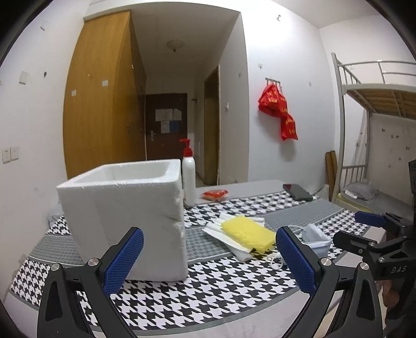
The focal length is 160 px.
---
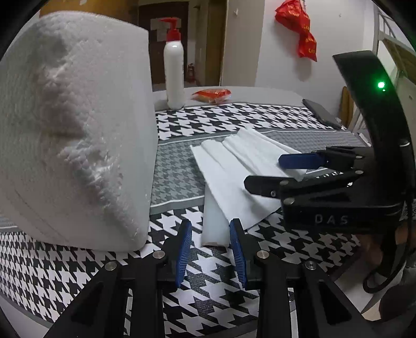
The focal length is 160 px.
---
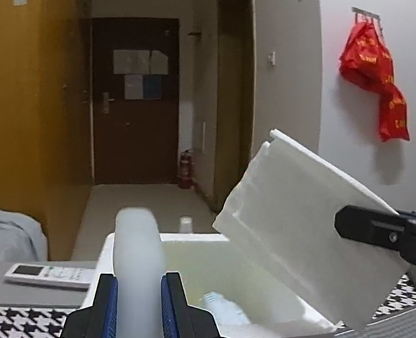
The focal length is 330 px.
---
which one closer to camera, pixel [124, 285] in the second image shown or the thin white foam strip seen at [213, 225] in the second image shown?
Pixel [124, 285] in the second image shown sits closer.
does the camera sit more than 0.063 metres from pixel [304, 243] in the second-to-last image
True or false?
true
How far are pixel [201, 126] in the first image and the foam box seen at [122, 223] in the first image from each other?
It comes to 3.16 metres.
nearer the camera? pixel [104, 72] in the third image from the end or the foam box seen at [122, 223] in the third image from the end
I'd say the foam box seen at [122, 223] in the third image from the end.
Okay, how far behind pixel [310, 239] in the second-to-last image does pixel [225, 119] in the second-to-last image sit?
Pixel [225, 119] in the second-to-last image is 0.17 metres farther back.
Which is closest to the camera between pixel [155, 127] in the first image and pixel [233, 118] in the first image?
Looks like pixel [233, 118] in the first image.
